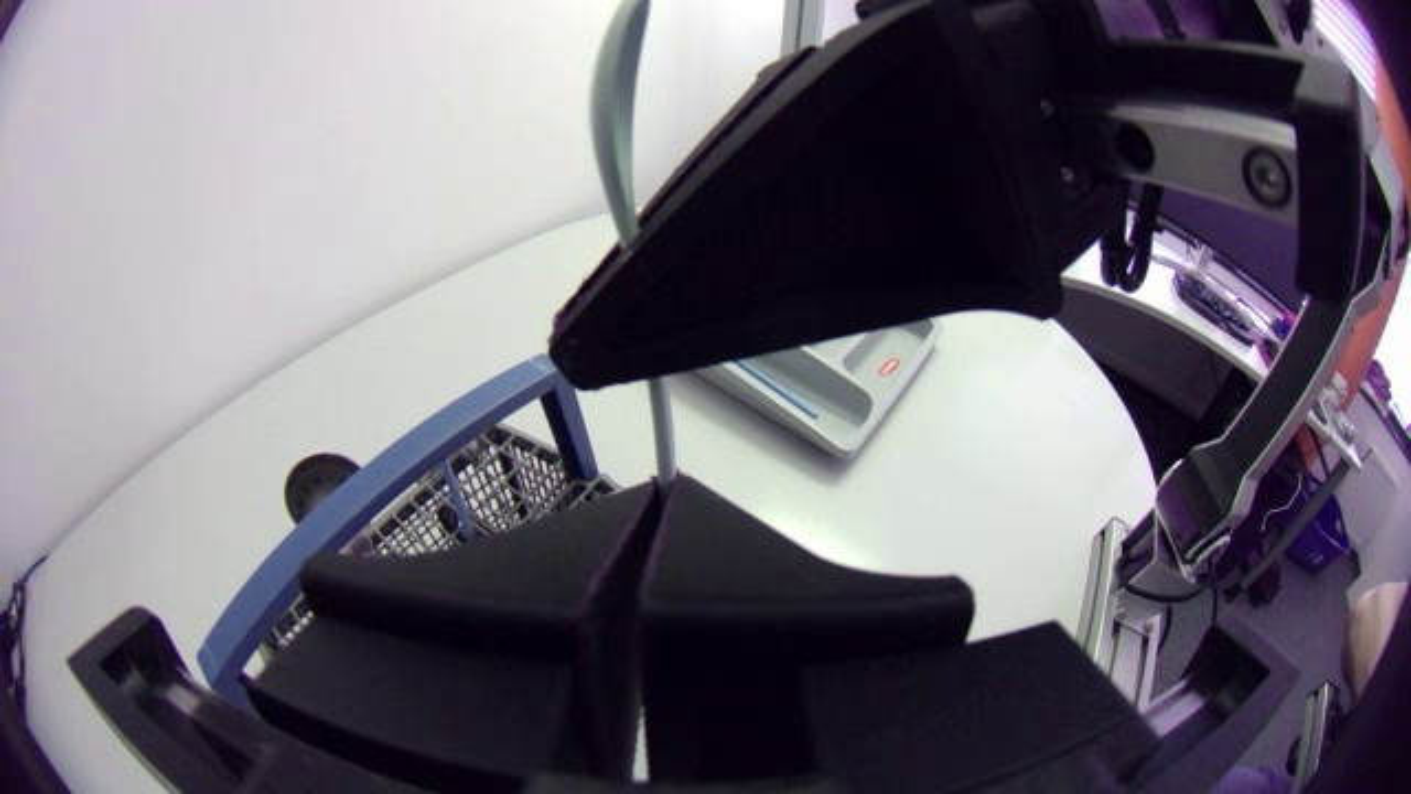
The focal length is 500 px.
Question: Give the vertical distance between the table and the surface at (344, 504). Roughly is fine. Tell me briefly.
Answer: It's 22 cm up.

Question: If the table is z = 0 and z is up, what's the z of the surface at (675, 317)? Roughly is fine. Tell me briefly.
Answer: It's 30 cm up.

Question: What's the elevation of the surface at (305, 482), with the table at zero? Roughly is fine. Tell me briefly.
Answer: It's 21 cm up.

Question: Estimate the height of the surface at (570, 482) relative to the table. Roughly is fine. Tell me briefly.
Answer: Its height is 12 cm.

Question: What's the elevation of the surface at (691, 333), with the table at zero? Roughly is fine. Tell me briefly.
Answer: Its height is 30 cm.

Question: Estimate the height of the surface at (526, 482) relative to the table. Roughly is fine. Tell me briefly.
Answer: It's 12 cm up.

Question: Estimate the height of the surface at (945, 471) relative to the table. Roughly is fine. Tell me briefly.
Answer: Its height is 0 cm.

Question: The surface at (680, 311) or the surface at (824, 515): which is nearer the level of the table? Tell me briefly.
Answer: It's the surface at (824, 515).

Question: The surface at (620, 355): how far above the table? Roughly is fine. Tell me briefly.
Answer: It's 30 cm up.

